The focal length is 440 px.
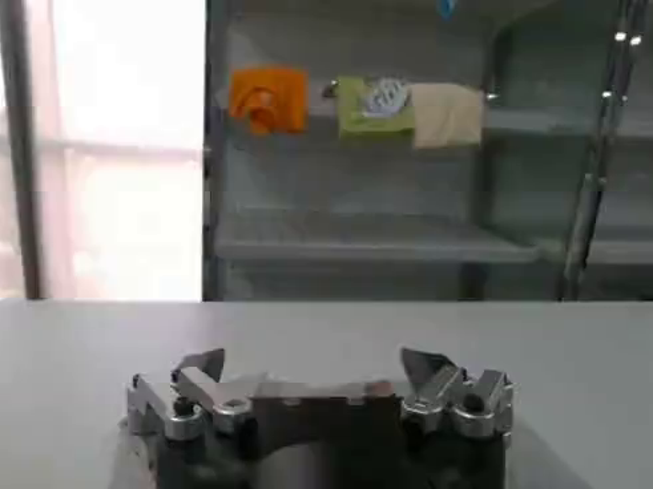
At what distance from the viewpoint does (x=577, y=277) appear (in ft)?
4.00

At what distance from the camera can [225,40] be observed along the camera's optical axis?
4.474 ft

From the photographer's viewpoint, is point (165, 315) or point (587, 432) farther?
point (165, 315)

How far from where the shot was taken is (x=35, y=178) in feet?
5.01

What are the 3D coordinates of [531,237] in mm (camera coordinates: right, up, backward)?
(600, 21, -1346)

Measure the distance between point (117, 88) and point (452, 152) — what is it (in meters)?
1.20

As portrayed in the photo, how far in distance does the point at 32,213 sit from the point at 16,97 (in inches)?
16.19

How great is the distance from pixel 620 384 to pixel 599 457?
0.15m

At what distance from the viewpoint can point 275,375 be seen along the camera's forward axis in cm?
41.7

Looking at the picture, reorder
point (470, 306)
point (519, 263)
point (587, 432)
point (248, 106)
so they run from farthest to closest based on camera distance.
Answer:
point (519, 263) > point (248, 106) > point (470, 306) > point (587, 432)

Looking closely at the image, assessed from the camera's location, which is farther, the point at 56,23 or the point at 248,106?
the point at 56,23

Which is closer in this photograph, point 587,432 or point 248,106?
point 587,432

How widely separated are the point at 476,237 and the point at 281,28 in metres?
0.90

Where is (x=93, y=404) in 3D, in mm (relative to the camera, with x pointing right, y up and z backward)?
(-193, -133, -344)

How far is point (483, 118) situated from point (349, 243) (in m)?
0.47

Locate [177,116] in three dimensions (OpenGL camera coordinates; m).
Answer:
(-0.539, 0.463, -1.547)

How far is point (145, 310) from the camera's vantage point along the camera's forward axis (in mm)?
527

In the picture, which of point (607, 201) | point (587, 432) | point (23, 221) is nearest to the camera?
point (587, 432)

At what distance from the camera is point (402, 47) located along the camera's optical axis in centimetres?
147.5

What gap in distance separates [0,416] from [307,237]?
3.059 feet

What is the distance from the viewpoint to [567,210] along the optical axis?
1211 mm

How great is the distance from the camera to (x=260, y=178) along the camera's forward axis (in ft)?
4.78

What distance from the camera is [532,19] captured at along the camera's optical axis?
1363 mm
